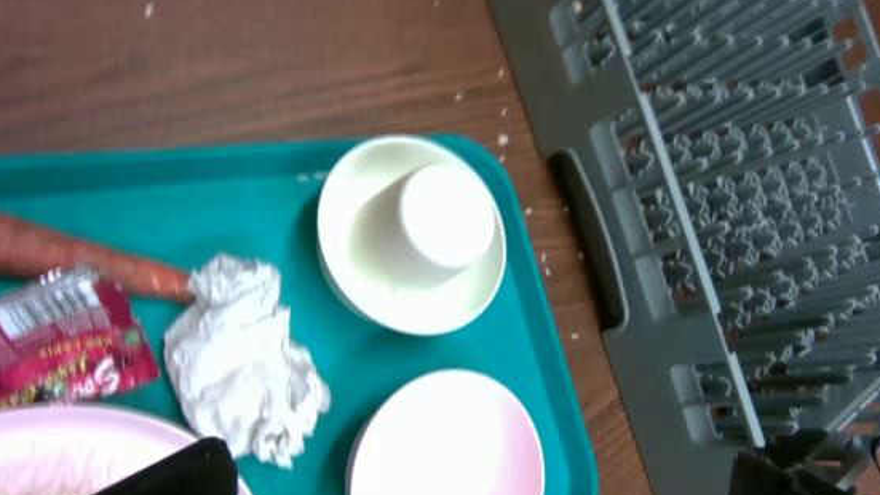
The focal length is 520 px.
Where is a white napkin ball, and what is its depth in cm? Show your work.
Pixel: (245, 364)
Edges: (199, 269), (285, 469)
Span in pixels = √((285 − 199)² + (469 − 269)²) = 218 px
True span ≈ 10.8 cm
Depth = focal length × true span / span in pixels = 520 × 10.8 / 218 = 25.8 cm
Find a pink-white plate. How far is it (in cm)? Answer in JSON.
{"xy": [67, 483], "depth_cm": 23.2}
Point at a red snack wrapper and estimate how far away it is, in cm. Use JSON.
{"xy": [51, 339], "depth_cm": 22.7}
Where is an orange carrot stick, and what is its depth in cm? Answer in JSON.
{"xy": [67, 256], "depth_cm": 23.4}
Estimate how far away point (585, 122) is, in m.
0.400
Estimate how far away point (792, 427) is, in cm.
39.5
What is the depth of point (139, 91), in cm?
29.0
